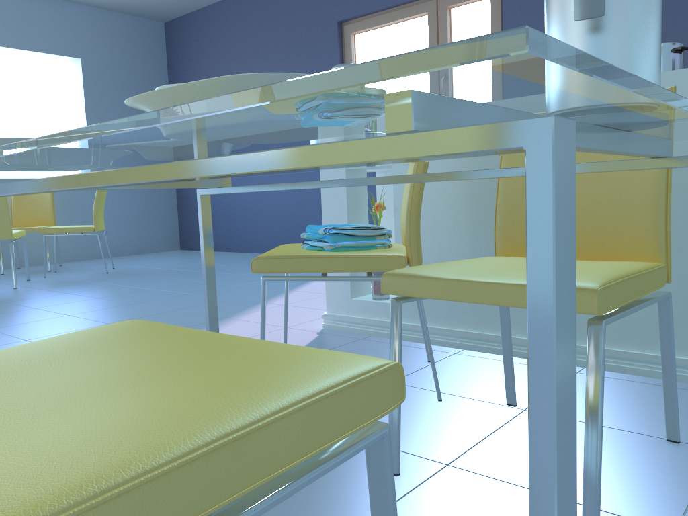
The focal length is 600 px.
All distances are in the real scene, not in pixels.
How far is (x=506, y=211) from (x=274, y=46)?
465 centimetres

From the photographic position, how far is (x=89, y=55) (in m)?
5.91

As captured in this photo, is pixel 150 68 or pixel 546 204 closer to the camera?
pixel 546 204

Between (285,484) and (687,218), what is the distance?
146cm

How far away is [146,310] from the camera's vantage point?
9.69ft

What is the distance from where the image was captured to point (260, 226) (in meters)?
5.86

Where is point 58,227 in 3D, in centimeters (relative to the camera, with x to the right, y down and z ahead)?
(-219, -23, 458)

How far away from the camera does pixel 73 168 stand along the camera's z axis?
90cm

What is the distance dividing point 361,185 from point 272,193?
4.60m

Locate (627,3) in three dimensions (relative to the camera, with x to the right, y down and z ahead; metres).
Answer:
(0.28, -0.26, 0.60)

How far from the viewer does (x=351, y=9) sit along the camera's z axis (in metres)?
4.86

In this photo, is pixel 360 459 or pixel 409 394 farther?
pixel 409 394

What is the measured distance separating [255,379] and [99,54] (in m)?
6.39

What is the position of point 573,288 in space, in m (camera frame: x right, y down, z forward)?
(0.12, 0.02, 0.32)

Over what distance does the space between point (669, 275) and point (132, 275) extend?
160 inches

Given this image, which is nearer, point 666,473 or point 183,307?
point 666,473

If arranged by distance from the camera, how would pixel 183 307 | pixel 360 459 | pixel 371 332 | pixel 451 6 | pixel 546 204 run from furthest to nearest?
pixel 451 6
pixel 183 307
pixel 371 332
pixel 360 459
pixel 546 204

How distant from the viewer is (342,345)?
209cm

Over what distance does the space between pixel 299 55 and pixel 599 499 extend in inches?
196

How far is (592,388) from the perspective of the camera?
2.79 ft

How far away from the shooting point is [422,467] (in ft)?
3.71

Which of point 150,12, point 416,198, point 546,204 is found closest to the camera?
point 546,204

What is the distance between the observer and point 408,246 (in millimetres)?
1461
